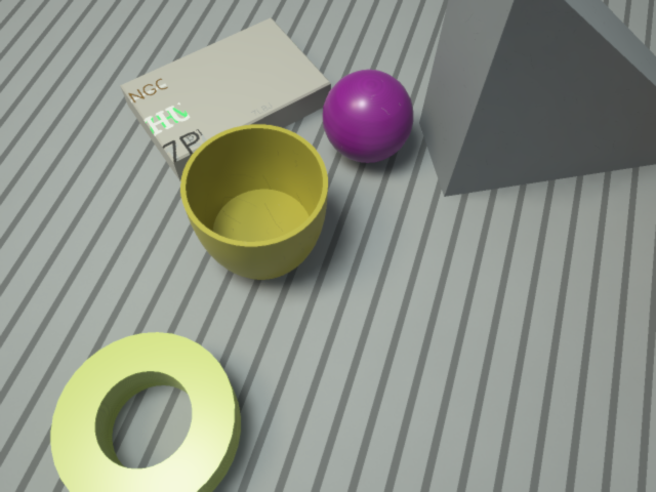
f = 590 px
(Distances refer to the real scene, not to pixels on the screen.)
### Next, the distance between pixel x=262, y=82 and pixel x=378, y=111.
2.5 in.

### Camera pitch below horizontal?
62°.

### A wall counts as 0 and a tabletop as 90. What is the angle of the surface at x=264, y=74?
90°.

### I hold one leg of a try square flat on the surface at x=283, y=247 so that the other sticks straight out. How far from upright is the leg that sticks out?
89°.

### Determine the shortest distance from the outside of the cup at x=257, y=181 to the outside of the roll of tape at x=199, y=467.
1.2 in.

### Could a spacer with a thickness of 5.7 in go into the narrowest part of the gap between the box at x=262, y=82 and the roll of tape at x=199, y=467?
No.

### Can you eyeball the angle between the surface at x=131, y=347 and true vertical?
90°.

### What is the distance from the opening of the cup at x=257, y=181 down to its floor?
1.4 in.

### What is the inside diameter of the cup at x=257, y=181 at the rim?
2.0 in.

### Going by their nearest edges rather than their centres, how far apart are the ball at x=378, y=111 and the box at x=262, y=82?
0.4 in.

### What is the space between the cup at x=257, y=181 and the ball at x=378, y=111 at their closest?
0.8 in.

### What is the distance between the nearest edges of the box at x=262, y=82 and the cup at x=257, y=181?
0.8 in.

